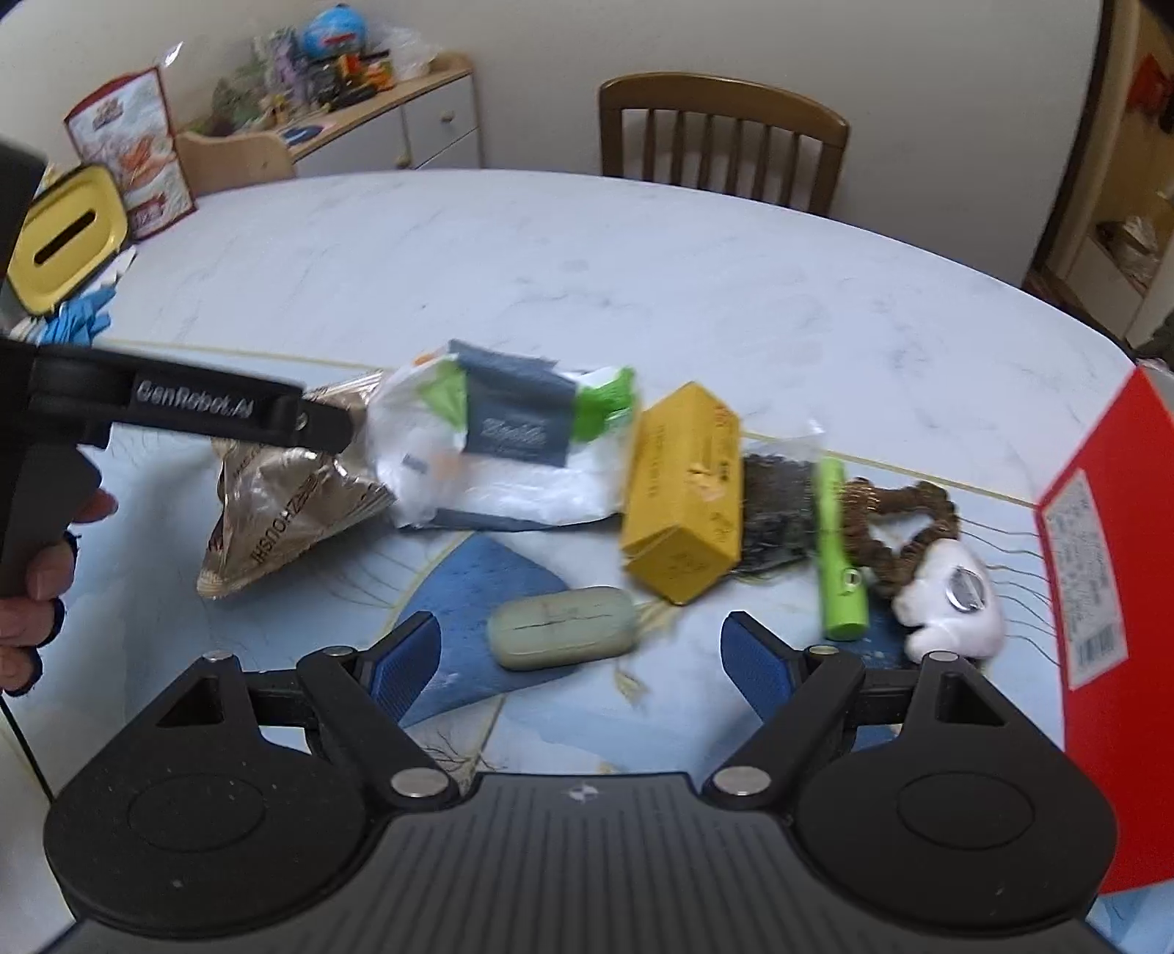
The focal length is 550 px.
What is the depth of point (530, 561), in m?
0.215
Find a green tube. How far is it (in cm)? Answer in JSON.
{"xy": [839, 557], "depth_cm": 19.5}
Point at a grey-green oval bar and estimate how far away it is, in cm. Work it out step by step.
Pixel: (562, 638)
Edges: (562, 591), (575, 664)
Size in the image = √((575 − 562)² + (664 − 591)²) = 74 px
Physical size ≈ 2.6 cm
Distance = focal length × physical size / size in the image = 550 × 2.6 / 74 = 19.3 cm
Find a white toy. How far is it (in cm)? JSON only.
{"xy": [951, 602], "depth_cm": 17.2}
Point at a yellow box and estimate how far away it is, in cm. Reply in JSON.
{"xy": [686, 484], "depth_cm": 18.6}
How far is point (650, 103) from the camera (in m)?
0.796
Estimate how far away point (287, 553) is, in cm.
20.0
